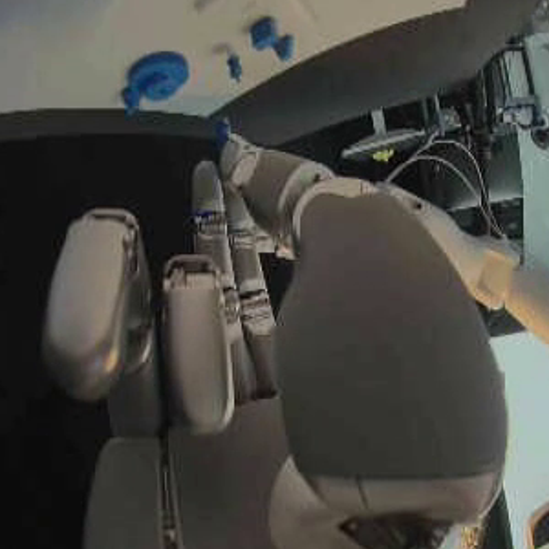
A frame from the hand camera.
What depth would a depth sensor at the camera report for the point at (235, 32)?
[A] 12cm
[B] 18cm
B
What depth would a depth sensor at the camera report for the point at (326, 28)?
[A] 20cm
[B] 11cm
A
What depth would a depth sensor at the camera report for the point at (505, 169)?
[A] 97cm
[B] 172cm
A
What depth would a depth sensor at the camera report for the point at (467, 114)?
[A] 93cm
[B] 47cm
B
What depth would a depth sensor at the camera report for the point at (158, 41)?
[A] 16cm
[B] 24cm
A
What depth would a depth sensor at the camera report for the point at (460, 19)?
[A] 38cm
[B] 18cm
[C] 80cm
B
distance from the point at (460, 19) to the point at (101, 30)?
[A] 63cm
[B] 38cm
B
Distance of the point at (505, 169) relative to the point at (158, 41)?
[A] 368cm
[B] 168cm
B
